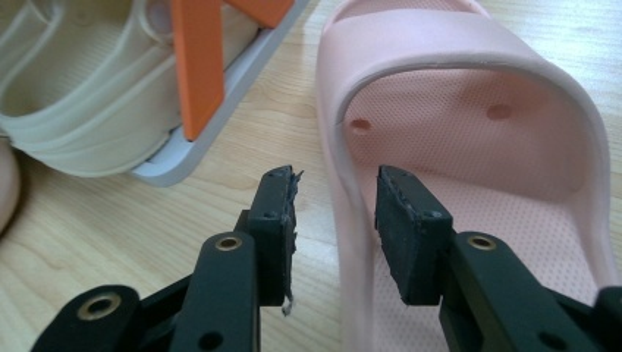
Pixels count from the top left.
which one is more distant the beige slipper at (72, 94) or point (131, 151)
Answer in a sentence. Of the beige slipper at (72, 94) and point (131, 151), the more distant from the viewpoint is point (131, 151).
how about point (314, 94), is it farther than 28 cm from the camera no
the depth at point (173, 260)? Tell me briefly. Looking through the camera, point (173, 260) is about 17.3 cm away.
Now find how far point (173, 260) is from the beige slipper at (72, 94). Answer in a sentence. The distance of the beige slipper at (72, 94) from point (173, 260) is about 9.9 cm.
Camera distance of point (465, 128)? Answer in a sentence. Relative to the camera, point (465, 128) sits at a depth of 16.2 cm.
